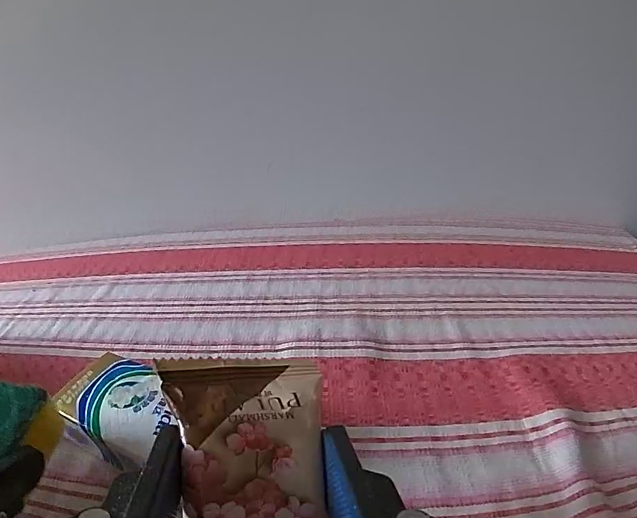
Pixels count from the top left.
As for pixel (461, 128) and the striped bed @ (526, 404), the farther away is pixel (461, 128).
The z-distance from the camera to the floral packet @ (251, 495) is 9.1 cm.
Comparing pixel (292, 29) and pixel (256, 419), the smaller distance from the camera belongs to pixel (256, 419).
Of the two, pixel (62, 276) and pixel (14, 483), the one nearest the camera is pixel (14, 483).
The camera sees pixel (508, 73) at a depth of 37.9 cm.
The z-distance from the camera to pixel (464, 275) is 33.0 cm.
